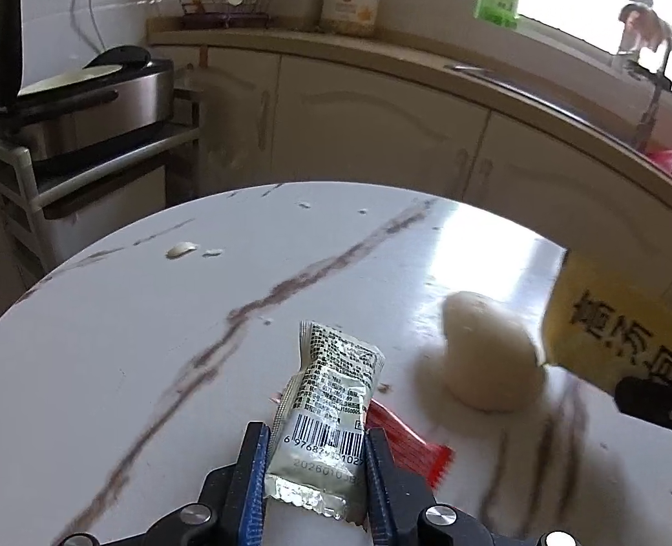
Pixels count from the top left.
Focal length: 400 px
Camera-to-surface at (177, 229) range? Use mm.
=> 329
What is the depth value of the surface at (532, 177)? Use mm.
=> 701
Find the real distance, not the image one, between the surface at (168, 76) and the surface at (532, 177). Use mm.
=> 760
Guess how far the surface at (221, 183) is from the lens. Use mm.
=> 1089
